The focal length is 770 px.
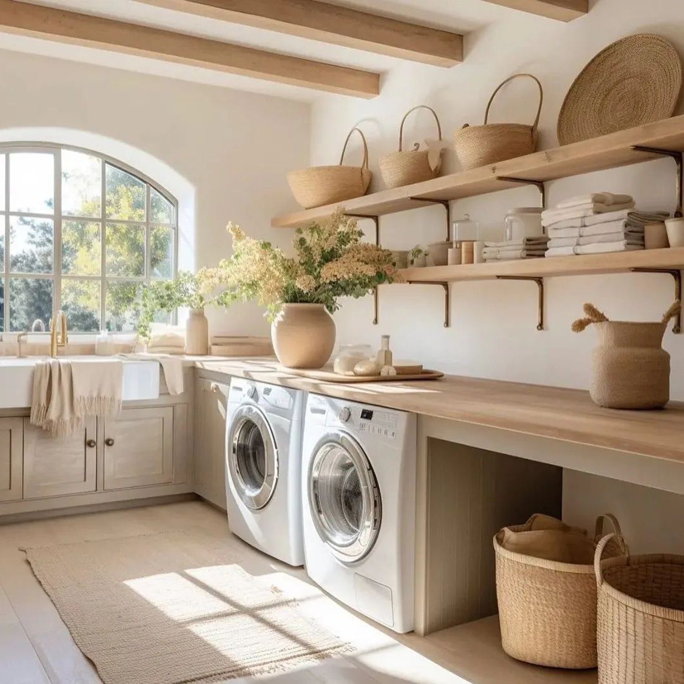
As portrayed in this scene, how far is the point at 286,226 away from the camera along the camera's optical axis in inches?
195

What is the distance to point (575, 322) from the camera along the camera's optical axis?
8.14ft

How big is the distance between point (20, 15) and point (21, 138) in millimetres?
1026

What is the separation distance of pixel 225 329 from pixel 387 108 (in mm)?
1688

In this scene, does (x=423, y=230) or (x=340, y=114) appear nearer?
(x=423, y=230)

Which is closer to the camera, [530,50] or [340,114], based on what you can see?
[530,50]

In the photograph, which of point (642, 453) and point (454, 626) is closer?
point (642, 453)

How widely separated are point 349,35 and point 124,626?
8.71ft

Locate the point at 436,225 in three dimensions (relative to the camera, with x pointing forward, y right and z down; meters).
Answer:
(3.94, 0.48, -0.60)

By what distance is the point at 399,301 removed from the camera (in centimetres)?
421

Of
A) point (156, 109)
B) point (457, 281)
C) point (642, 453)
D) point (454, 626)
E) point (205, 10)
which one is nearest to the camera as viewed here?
point (642, 453)

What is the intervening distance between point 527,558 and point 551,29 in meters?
2.19

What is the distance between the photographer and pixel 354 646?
2.53 metres

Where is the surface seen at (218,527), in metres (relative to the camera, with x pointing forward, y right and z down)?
(3.91, -0.63, 0.94)

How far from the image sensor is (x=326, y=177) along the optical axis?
438cm

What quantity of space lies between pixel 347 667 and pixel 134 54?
3.10 metres

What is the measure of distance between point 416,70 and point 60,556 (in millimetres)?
2981

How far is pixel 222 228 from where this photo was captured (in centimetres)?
493

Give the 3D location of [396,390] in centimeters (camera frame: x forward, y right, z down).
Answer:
(296, 21, 19)

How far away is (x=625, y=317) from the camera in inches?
115

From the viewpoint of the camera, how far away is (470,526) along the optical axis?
2.70m

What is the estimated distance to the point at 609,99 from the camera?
9.55 feet

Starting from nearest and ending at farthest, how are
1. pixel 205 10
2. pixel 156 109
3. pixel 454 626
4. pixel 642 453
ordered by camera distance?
pixel 642 453, pixel 454 626, pixel 205 10, pixel 156 109
